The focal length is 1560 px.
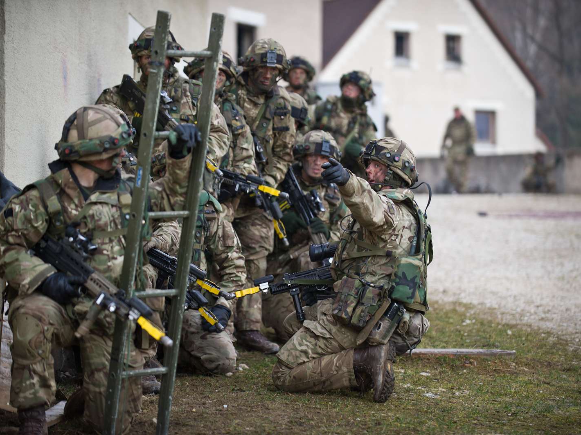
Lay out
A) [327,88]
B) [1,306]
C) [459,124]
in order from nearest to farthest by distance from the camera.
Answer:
1. [1,306]
2. [327,88]
3. [459,124]

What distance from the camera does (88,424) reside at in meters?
8.21

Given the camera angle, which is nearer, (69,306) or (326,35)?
(69,306)

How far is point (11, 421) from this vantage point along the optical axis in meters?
8.57

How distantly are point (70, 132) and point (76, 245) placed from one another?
610 millimetres

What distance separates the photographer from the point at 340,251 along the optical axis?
1052 centimetres

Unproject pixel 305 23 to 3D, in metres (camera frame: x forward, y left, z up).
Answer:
(39.78, -0.39, 4.95)

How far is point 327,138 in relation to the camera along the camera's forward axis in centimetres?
1420

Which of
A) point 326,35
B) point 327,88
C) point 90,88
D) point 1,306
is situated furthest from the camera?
point 326,35

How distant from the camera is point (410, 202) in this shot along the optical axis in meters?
10.2

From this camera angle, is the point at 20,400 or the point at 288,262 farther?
the point at 288,262

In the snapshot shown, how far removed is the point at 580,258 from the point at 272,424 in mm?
14754

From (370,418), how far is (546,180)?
3191cm

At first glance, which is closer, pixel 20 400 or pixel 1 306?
pixel 20 400

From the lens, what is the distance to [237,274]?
1166cm

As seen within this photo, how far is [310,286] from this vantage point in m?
11.3

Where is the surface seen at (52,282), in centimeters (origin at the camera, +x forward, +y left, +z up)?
(775, 118, -33)

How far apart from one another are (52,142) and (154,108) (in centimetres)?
418

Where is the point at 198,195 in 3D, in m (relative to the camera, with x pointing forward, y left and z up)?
(7.72, 0.45, 0.11)

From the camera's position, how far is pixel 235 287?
38.1 ft

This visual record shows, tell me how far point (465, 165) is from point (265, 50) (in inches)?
1119

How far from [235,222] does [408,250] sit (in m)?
4.03

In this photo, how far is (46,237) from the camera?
317 inches
